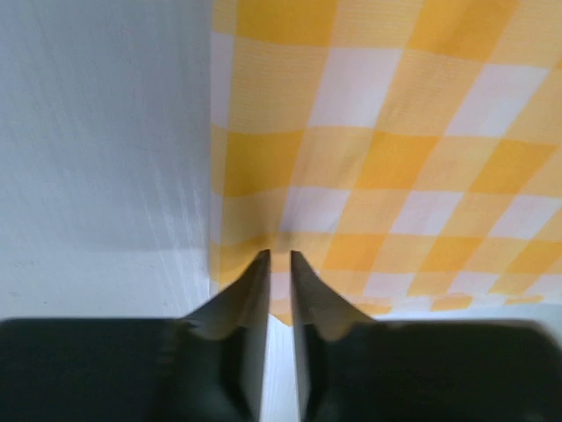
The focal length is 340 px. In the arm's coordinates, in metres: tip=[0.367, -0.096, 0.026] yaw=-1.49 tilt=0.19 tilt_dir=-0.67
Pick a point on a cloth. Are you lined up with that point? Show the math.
Cloth: pixel (387, 131)
Going straight down, the gripper lands at: (268, 243)
Gap right in the picture ≈ 0.042 m
Gap up in the picture ≈ 0.058 m
Picture right, in the arm's axes = (cos(yaw), sin(yaw)) = (cos(-1.49), sin(-1.49)) = (0.081, -0.997)
Picture up, in the arm's axes = (-sin(yaw), cos(yaw)) = (0.997, 0.081)
Move = gap right × picture right + gap up × picture up = 0.042 × (0.081, -0.997) + 0.058 × (0.997, 0.081) = (0.061, -0.037) m
Goal = tip + move = (0.367, -0.096) + (0.061, -0.037) = (0.428, -0.133) m
Length of the move = √(0.061² + (-0.037)²) = 0.071 m
Lined up (within 0.02 m)? 0.071 ≥ 0.02, so no
